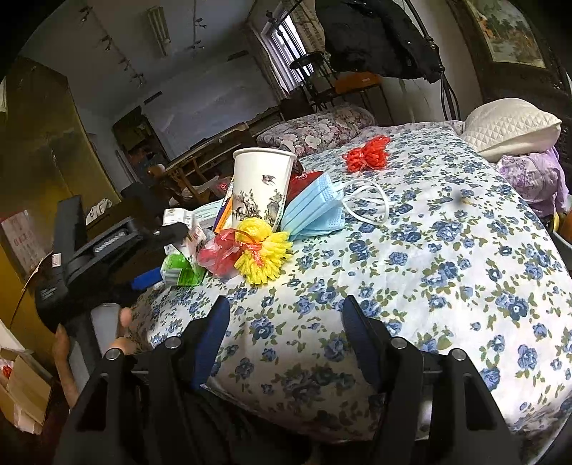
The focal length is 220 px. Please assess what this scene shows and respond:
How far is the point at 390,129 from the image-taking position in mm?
1122

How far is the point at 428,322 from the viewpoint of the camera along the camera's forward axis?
95 mm

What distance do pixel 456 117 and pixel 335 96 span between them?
1075mm

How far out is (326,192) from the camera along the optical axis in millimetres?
166

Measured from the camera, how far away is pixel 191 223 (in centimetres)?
21.9

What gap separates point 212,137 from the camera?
1838 mm

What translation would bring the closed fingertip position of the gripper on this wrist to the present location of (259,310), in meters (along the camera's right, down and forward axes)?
(-0.022, 0.014, 0.033)

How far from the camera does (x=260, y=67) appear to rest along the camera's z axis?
268.1cm

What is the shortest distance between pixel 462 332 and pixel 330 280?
9.8cm

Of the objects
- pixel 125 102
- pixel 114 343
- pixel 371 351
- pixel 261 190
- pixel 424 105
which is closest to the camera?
pixel 371 351

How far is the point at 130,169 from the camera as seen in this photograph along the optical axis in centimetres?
257.8

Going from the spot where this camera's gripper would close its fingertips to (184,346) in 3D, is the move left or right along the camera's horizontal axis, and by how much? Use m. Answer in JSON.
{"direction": "left", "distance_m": 0.041}

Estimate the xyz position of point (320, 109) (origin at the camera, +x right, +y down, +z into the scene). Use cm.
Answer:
(35.0, -141.5, 200.3)

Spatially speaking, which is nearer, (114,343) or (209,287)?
(114,343)

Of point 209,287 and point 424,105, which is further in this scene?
point 424,105

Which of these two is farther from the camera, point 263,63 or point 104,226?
point 263,63

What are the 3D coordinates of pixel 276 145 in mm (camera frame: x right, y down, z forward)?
(-62, -611, 1267)

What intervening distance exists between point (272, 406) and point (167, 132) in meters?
3.630

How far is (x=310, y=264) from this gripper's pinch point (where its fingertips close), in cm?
5.7

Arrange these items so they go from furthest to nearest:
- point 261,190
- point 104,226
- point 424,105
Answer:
point 424,105, point 104,226, point 261,190

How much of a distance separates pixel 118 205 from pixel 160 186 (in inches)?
19.20

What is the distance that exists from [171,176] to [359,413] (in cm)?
184.2

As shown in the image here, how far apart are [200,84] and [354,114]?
2.696 metres

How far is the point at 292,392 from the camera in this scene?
0.324 feet

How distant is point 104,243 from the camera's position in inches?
4.90

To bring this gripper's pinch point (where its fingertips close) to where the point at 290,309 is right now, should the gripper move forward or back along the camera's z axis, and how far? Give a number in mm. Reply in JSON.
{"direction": "forward", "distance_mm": 21}

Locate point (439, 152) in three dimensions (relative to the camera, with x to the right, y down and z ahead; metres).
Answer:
(0.215, -0.130, 0.238)
